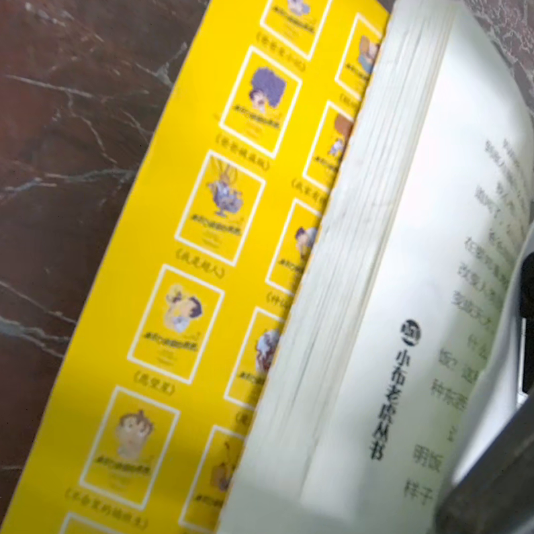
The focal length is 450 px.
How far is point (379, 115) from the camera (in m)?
0.12
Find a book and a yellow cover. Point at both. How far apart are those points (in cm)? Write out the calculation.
Book: at (246, 452), depth ≈ 10.0 cm
Yellow cover: at (120, 491), depth ≈ 9.7 cm
Difference in the image plane ≈ 2.8 cm
Depth difference = 10.0 - 9.7 = 0.3 cm
Total distance = √(difference in the image plane² + depth difference²) = √(2.8² + 0.3²) = 2.8 cm
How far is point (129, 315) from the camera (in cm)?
10.0
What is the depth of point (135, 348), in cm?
10.0
